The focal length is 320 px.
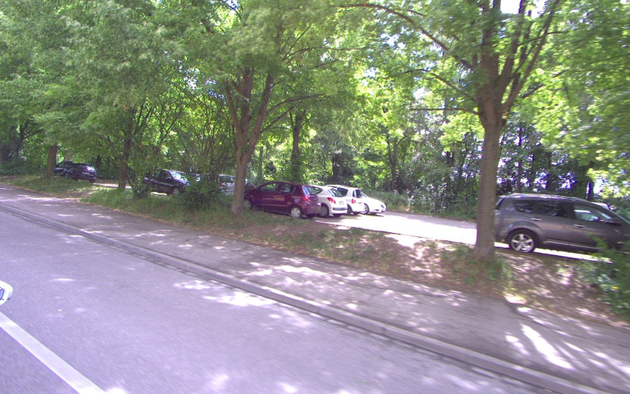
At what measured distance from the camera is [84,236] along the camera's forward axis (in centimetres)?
824

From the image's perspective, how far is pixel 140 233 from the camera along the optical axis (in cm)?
885

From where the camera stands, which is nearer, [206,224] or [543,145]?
[543,145]

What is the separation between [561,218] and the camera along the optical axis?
28.6ft

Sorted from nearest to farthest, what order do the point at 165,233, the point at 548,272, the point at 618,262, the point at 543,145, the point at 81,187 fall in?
the point at 618,262, the point at 548,272, the point at 543,145, the point at 165,233, the point at 81,187

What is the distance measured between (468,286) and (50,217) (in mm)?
11771

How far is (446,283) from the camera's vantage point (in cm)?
678

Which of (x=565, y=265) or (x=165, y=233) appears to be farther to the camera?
(x=165, y=233)

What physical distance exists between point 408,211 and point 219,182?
17.8 m

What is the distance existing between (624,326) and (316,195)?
33.3ft

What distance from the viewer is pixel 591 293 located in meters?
6.41

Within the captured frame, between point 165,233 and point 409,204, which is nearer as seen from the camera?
point 165,233

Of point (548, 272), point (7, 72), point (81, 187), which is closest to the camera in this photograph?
point (548, 272)

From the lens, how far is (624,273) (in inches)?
262

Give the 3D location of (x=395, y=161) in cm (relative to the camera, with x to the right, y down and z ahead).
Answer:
(793, -431, 3243)

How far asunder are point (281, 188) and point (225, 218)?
3111 millimetres

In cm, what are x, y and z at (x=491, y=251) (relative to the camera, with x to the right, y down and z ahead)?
(403, 101, 747)

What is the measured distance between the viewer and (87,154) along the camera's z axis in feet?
44.8

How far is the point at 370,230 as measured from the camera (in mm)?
10978

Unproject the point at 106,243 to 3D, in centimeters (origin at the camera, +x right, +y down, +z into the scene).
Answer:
(-494, 86, 763)

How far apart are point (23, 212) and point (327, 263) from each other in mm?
10050

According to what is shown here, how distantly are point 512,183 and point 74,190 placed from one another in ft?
110

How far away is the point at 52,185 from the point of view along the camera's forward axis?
18.6m
